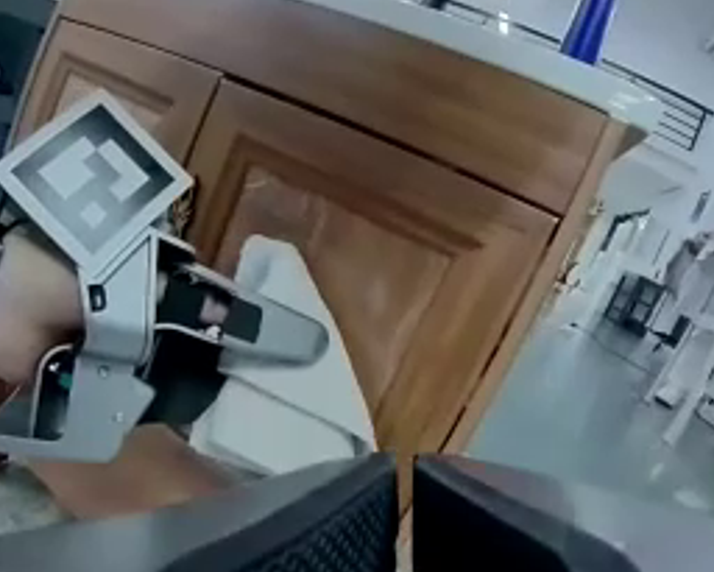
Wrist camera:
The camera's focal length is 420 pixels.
the point at x=637, y=288 range from camera: 5.03 m
dist the point at x=305, y=143 to the point at x=637, y=288: 6.09 m
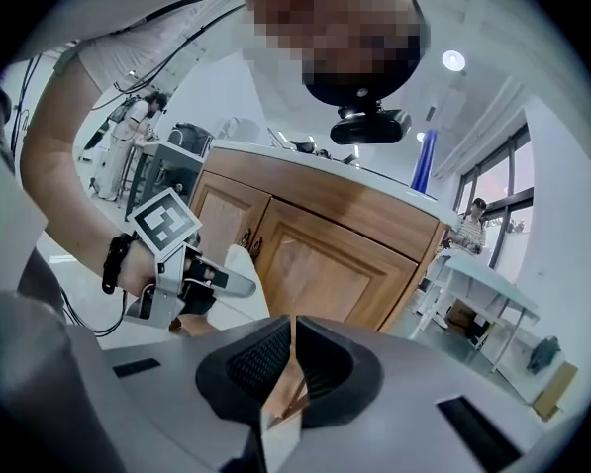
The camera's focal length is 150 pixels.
the point at x=207, y=120 range from camera: 2.77 m
dist the point at x=230, y=111 to the point at x=316, y=289: 4.84 m
